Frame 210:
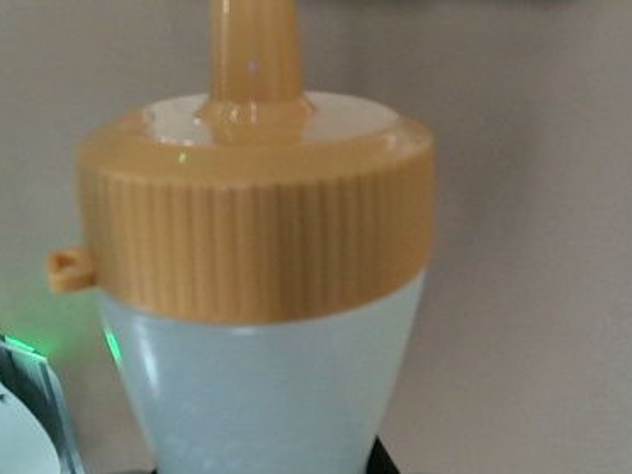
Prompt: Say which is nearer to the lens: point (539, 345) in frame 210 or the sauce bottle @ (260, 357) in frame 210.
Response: The sauce bottle @ (260, 357) in frame 210

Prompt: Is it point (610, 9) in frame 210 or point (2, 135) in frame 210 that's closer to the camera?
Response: Point (610, 9) in frame 210

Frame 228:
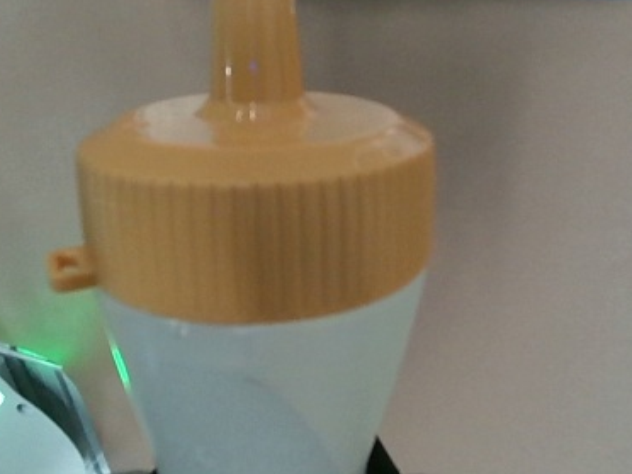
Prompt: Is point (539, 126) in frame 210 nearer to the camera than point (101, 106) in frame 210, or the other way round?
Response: Point (539, 126) in frame 210

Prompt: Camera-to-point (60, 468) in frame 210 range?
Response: 62.2 cm

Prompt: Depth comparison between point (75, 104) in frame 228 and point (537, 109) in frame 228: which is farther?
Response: Point (75, 104) in frame 228

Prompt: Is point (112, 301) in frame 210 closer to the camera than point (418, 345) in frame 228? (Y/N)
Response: Y

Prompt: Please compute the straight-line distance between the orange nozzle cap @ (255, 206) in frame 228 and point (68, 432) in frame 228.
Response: 57.5 cm

